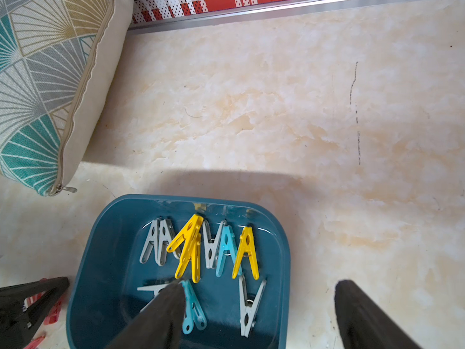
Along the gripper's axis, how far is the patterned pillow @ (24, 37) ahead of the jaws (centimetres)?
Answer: ~27.0 cm
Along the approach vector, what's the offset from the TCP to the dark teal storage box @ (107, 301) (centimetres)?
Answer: ~11.1 cm
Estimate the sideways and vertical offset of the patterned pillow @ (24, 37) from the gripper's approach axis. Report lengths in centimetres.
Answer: left: 31.5 cm, up: 11.7 cm
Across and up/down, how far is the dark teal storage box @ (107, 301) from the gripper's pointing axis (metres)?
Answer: left: 0.188 m, down: 0.162 m
